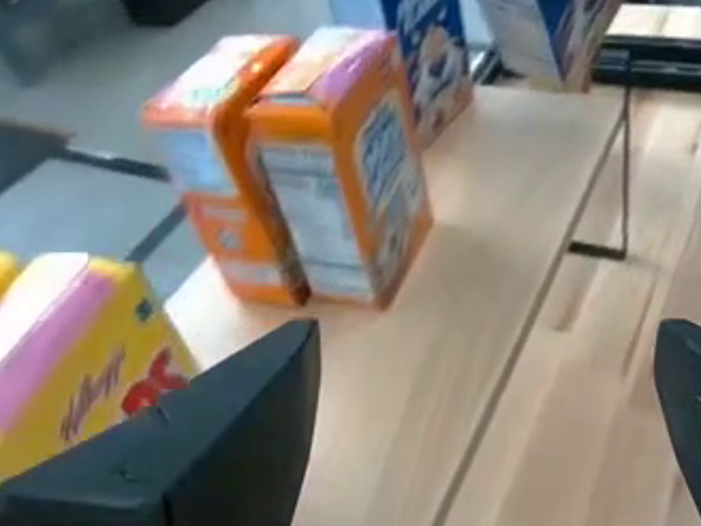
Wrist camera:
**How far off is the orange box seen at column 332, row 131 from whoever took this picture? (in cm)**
The z-distance from the camera to the orange box seen at column 332, row 131 is 27.7 cm.

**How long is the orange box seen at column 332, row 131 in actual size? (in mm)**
A ruler laid along the orange box seen at column 332, row 131 would read about 132 mm.

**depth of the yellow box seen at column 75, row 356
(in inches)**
In this image, the depth of the yellow box seen at column 75, row 356 is roughly 8.0 in.

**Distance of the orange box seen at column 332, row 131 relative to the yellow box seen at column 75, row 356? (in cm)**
In the real scene, the yellow box seen at column 75, row 356 and the orange box seen at column 332, row 131 are separated by 12.5 cm, point to point.

